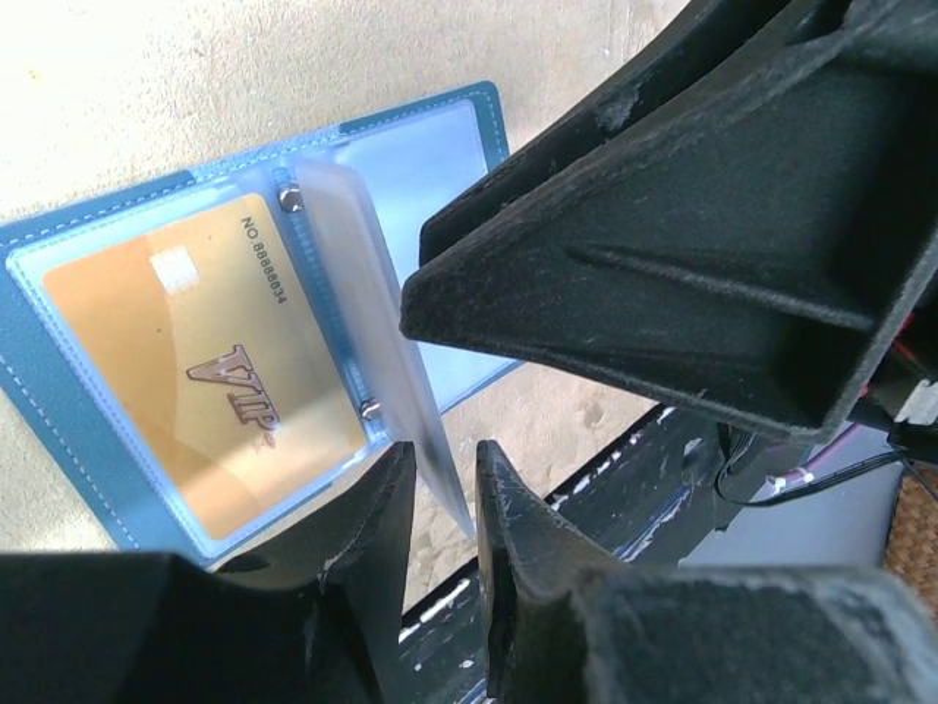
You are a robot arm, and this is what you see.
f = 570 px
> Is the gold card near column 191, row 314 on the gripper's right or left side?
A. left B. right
A
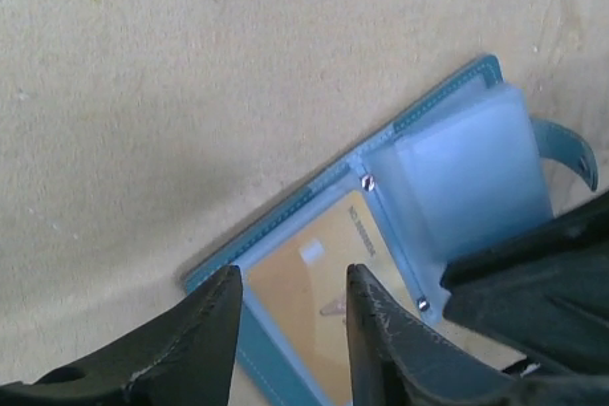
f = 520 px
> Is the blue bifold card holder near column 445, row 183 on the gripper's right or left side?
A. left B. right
B
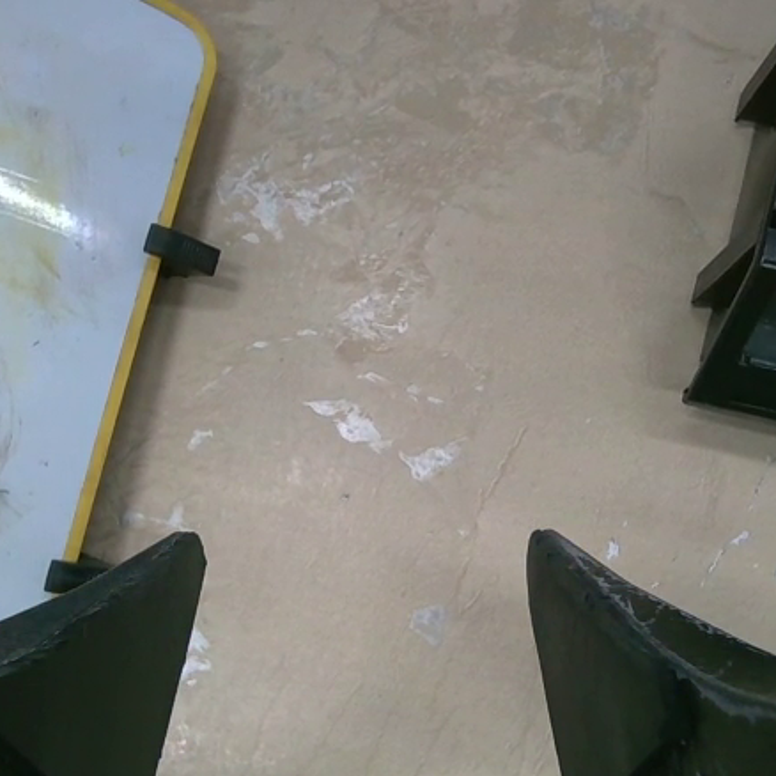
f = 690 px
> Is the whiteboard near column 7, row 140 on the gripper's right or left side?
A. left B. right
A
